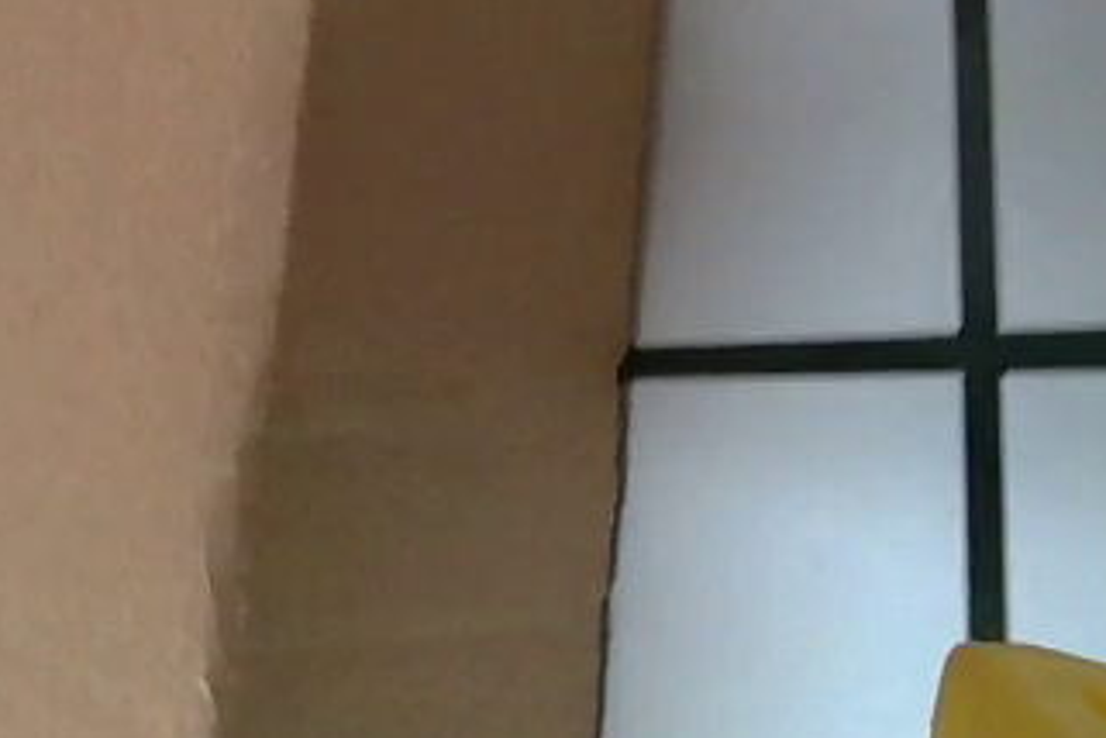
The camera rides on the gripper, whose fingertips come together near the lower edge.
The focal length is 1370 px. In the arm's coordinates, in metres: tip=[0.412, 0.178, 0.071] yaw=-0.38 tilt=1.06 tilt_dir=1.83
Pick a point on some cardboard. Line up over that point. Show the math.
Cardboard: pixel (132, 294)
Going straight down, the gripper lands at: (889, 696)
Offset right in the image ≈ -0.055 m
Offset up in the image ≈ 0.043 m
Image right, in the arm's axes = (cos(yaw), sin(yaw)) = (cos(-0.38), sin(-0.38)) = (0.929, -0.371)
Image up, in the arm's axes = (-sin(yaw), cos(yaw)) = (0.371, 0.929)
Move = offset right · image right + offset up · image up = -0.055 · (0.929, -0.371) + 0.043 · (0.371, 0.929) = (-0.035, 0.060) m
Goal = tip + move = (0.412, 0.178) + (-0.035, 0.060) = (0.377, 0.238) m
Length of the move = √((-0.035)² + 0.060²) = 0.069 m
Lined up to begin with (within 0.02 m)? 0.069 ≥ 0.02, so no
